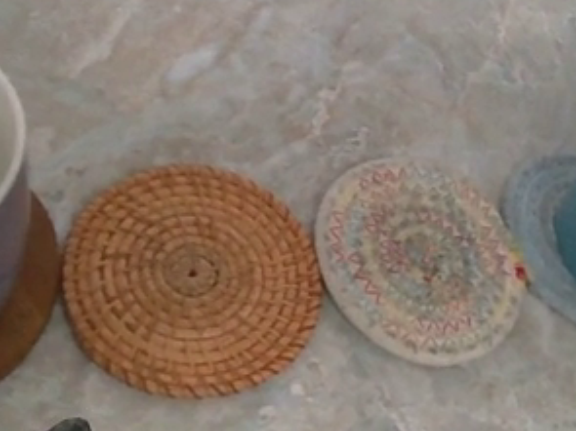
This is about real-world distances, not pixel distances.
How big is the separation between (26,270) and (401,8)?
0.27m

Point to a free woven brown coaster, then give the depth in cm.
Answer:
(194, 279), 32.3 cm

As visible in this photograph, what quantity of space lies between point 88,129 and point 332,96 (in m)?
0.12

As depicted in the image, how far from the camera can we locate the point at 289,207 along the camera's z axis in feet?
1.18

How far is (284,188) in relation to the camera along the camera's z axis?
14.32 inches

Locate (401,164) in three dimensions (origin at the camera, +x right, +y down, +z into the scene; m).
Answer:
(0.057, -0.025, 0.379)

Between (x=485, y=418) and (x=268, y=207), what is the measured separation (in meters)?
0.13

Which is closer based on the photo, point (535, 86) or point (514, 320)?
point (514, 320)

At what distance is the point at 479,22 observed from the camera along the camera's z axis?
0.46 metres

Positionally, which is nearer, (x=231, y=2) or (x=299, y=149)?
(x=299, y=149)

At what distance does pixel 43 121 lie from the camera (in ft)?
1.15

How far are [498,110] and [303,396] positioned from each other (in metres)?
0.21

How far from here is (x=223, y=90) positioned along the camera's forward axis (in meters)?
0.38

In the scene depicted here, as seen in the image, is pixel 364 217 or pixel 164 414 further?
pixel 364 217

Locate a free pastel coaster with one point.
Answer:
[418,258]

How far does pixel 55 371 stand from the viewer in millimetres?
296

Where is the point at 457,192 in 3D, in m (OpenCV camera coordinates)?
(0.086, -0.012, 0.380)

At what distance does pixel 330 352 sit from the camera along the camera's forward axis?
0.33m

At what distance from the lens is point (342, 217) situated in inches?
13.92
